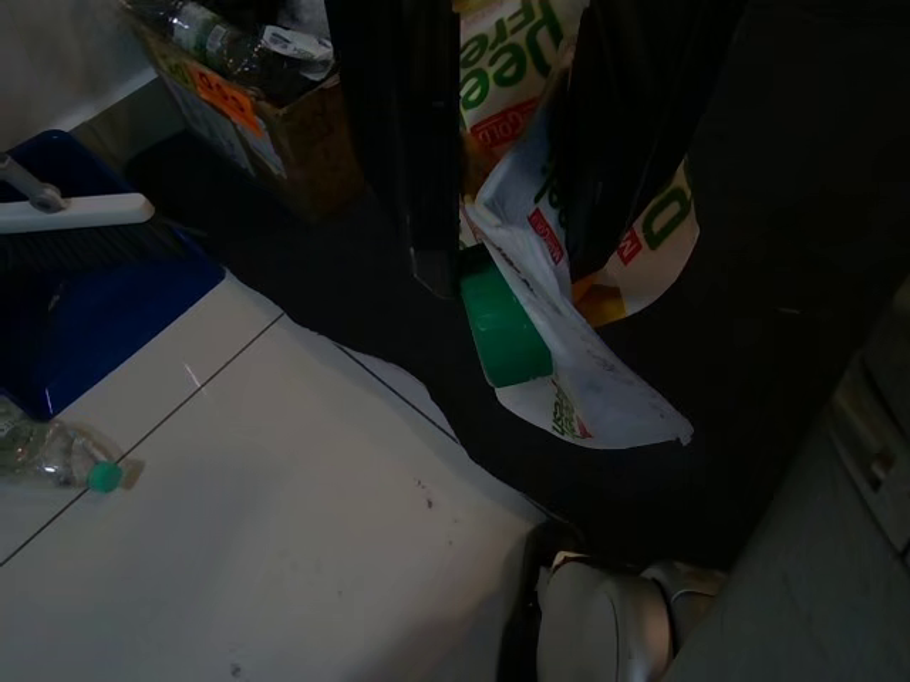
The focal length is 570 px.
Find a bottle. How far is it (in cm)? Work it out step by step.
Position in the image: (46, 453)
Edges: (52, 484), (64, 423)
Apparent size = sqrt((64 - 52)**2 + (484 - 423)**2) = 62 px
Real size ~ 6.5 cm
Distance from the camera = focal length * real size / apparent size = 570 * 6.5 / 62 = 59.8 cm
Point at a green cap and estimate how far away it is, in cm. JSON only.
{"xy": [105, 475], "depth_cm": 55.4}
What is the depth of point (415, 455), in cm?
60.0
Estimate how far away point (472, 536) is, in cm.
56.2
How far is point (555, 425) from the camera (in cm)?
11.8
